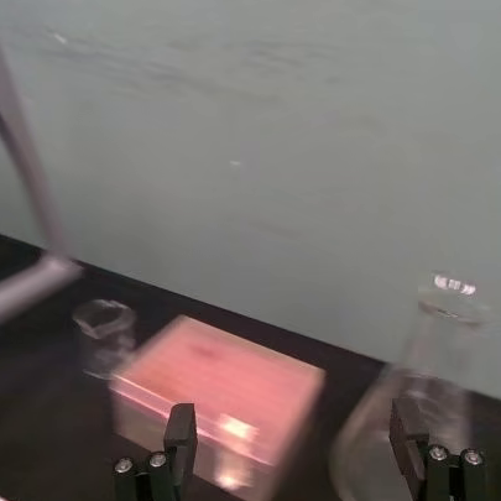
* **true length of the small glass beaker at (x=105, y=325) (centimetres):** 6.2
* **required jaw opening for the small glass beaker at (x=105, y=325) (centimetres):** 3.8
